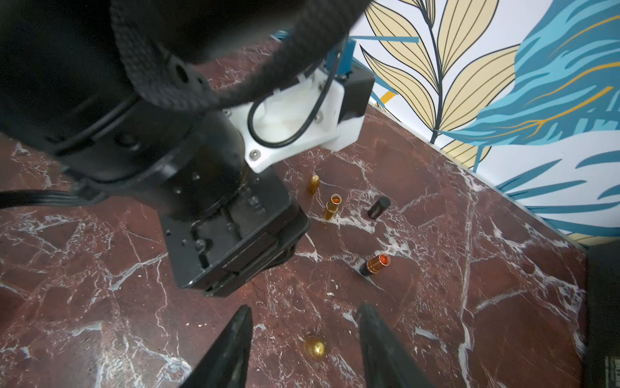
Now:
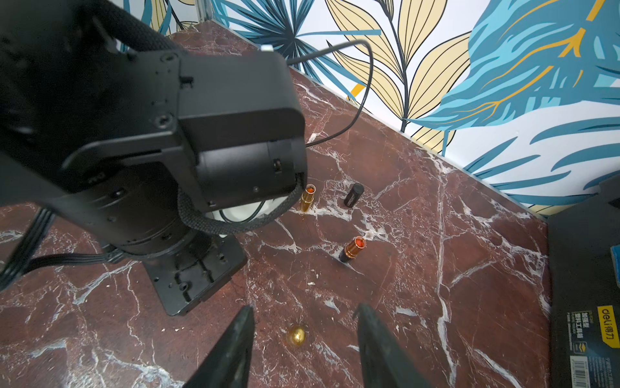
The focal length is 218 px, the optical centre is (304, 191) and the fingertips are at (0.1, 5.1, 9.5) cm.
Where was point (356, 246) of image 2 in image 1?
[380, 262]
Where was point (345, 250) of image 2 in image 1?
[367, 264]
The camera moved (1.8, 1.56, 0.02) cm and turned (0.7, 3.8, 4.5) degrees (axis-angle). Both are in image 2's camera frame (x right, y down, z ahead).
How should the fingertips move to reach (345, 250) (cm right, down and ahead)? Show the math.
Same point in image 1: (367, 264)
Lens distortion: small
Without the rotation = (367, 264) rotated by (-0.7, -3.8, -4.5) degrees = (357, 261)
Shift in x = 357 − 345 = 12 px
Pixels from centre = 357 − 304 = 53 px
Depth = (focal length × move right − pixels from centre × move ahead) ÷ shift = (218 × 1.8 − 53 × 0.02) ÷ 12 = (392.4 − 1.06) ÷ 12 = 391.34 ÷ 12 = 32.6 cm
Right of the camera ≈ 6.2 cm
Down from the camera ≈ 8.2 cm
Offset = (right, down, depth) − fingertips = (6.2, 8.2, 32.6) − (0.1, 5.1, 9.5) = (6.1, 3.1, 23.1) cm
Would closing now pinch that exact spot? no
